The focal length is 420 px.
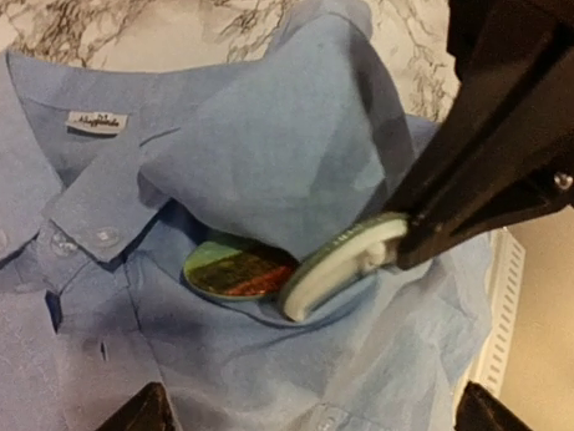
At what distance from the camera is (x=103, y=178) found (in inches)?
7.18

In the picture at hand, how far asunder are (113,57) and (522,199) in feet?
0.77

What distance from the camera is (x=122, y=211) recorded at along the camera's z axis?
0.18 m

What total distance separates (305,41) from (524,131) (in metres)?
0.07

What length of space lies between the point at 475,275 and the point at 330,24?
277 millimetres

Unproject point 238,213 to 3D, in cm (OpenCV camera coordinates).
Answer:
(-1.4, -0.1, 12.3)

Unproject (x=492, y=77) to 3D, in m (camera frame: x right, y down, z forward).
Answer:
(0.054, -0.036, 0.098)

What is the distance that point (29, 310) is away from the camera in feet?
0.55

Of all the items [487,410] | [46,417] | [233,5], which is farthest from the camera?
[233,5]

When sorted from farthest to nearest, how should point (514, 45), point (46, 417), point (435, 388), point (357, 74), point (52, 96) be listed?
point (435, 388), point (52, 96), point (46, 417), point (357, 74), point (514, 45)

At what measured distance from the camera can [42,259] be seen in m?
0.17

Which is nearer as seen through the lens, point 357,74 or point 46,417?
point 357,74

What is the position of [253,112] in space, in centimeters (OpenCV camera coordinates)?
(-1.0, -2.9, 11.9)

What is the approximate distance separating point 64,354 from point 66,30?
7.35 inches

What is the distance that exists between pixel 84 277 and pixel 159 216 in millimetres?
46

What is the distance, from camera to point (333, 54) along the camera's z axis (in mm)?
121

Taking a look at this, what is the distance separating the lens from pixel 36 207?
177 millimetres

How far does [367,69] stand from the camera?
12.6cm

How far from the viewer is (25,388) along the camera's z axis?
156mm

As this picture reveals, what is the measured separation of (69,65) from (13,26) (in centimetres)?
4.7

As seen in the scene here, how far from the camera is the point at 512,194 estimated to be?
11.7 cm

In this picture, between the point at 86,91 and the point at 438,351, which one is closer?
the point at 86,91
